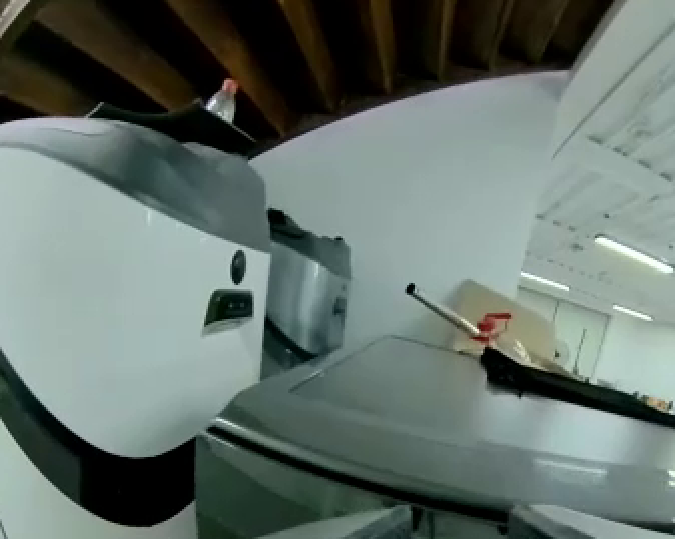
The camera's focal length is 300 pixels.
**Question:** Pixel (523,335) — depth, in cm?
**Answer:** 121.4 cm or so.

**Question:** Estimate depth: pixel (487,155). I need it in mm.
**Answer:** Roughly 1459 mm.

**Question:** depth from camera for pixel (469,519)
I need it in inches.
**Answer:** Roughly 3.2 in.

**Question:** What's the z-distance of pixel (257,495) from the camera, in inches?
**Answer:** That's 4.5 in.

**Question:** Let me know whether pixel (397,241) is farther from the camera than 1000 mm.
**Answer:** Yes.

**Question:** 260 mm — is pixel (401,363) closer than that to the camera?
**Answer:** No.

